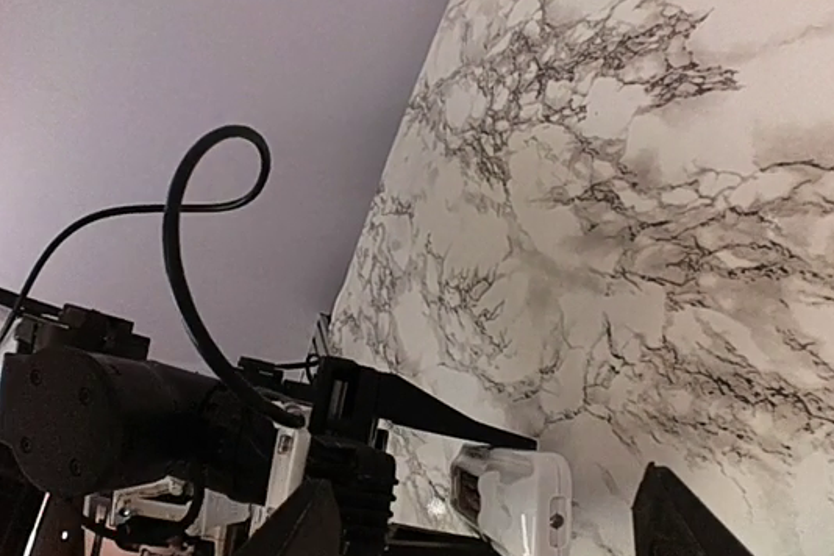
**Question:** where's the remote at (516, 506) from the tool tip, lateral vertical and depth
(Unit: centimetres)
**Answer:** right: 1.3 / down: 8.3 / forward: 5.5

